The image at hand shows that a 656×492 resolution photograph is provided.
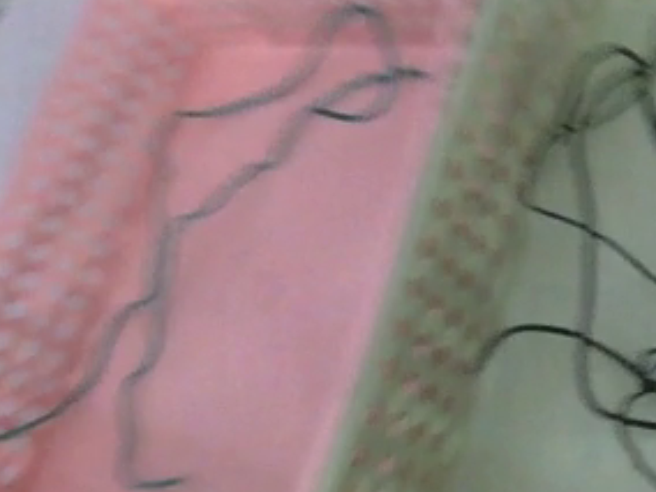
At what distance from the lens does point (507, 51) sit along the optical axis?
340mm

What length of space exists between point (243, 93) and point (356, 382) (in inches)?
9.21

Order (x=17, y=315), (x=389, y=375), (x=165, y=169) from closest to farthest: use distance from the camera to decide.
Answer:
(x=389, y=375) < (x=17, y=315) < (x=165, y=169)

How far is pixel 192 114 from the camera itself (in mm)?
482

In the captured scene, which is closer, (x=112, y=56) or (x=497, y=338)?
(x=497, y=338)

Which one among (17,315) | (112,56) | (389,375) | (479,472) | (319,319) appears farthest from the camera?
(112,56)

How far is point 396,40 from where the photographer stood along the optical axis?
0.433 m

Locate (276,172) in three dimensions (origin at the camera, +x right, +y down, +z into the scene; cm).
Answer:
(-2.5, -3.6, 44.8)

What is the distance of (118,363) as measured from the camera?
1.478ft

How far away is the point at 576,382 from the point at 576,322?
24mm

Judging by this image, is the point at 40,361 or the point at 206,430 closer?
the point at 206,430

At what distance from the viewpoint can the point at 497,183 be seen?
0.349m

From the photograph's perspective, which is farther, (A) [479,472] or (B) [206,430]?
(B) [206,430]

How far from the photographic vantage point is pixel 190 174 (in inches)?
18.78

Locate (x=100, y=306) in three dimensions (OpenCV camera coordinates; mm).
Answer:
(-117, 31, 464)

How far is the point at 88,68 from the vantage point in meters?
0.446

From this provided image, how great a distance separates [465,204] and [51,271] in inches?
8.51

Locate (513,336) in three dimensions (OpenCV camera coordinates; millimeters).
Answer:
(73, 35, 354)

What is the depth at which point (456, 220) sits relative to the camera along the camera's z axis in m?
0.327

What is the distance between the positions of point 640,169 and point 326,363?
0.495 feet

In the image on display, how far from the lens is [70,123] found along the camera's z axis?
17.33 inches

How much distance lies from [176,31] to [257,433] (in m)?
0.221

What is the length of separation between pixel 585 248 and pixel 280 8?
0.635ft
